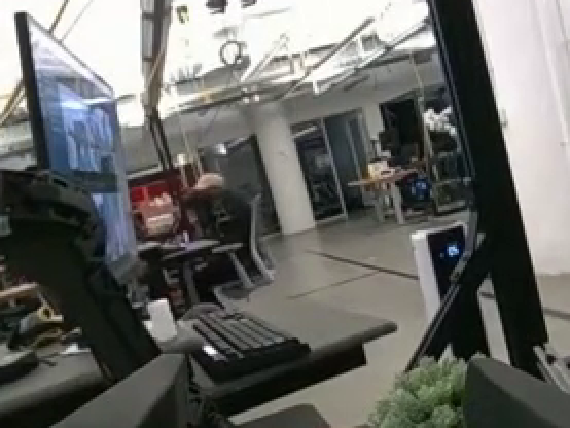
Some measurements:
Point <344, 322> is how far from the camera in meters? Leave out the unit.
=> 1.20
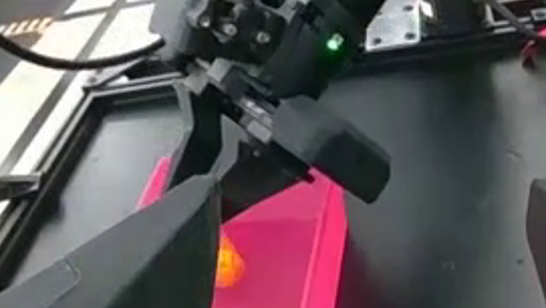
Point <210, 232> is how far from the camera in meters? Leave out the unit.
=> 0.10
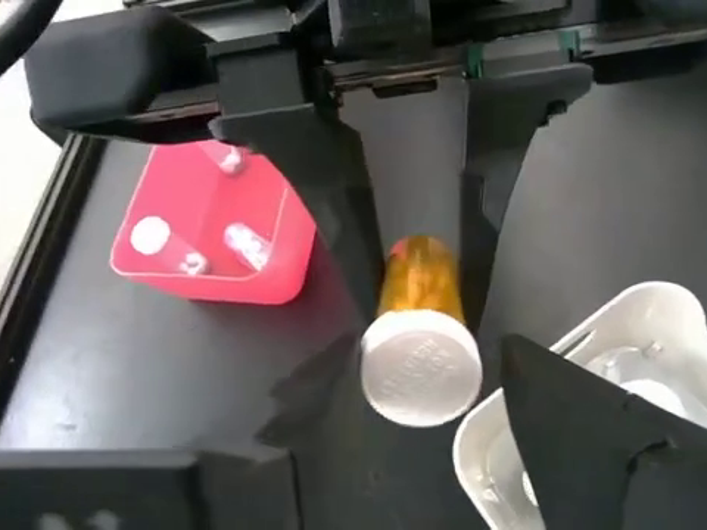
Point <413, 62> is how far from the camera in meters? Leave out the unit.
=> 0.13
